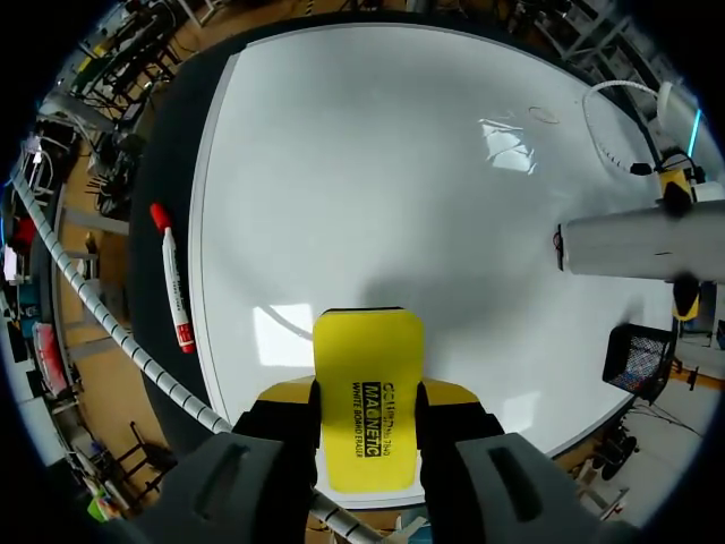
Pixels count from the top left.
what depth is pixel x=523, y=136 at
Measure in cm. Format: JSON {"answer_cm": 17.7}
How far does the camera sit from the pen seen at x=173, y=279 (cm)? Format: JSON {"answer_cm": 17.0}
Give me the depth of pixel x=419, y=368. Measure in cm. Format: JSON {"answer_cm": 9.6}
pixel x=508, y=354 or the yellow eraser seen at x=369, y=397 nearer to camera
Format: JSON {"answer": "yellow eraser seen at x=369, y=397"}
Find the distance between pixel x=290, y=277 and the camera. Measure in cm. Format: JSON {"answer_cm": 17.4}
Tell me how far into the scene pixel x=176, y=243 sits, measured from the camera. Measure in cm. Format: JSON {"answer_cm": 17.7}
Distance of pixel x=386, y=406 from the lens (cm)? Format: JSON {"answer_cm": 9.5}
what is distance between the yellow eraser seen at x=369, y=397 and the pen seen at x=173, y=279
Measure in cm. Format: JSON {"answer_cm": 20.5}
